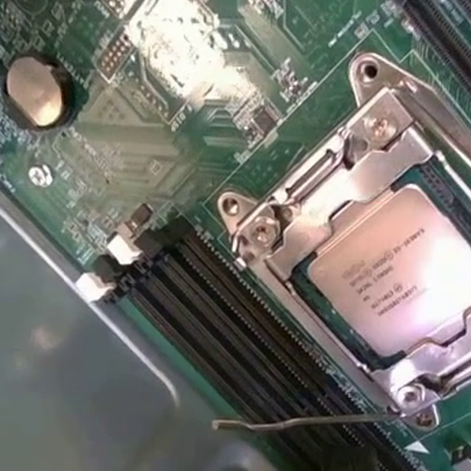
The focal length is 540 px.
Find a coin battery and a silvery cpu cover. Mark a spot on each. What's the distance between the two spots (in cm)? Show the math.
Coin battery: at (36, 89), depth ≈ 16.1 cm
Silvery cpu cover: at (317, 195), depth ≈ 15.0 cm
Gap across the image ≈ 9.2 cm
Depth gap = 16.1 - 15.0 = 1.1 cm
Distance = √(gap across the image² + depth gap²) = √(9.2² + 1.1²) = 9.3 cm
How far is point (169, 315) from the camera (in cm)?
18.6
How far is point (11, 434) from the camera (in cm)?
14.6
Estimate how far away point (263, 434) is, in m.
0.201
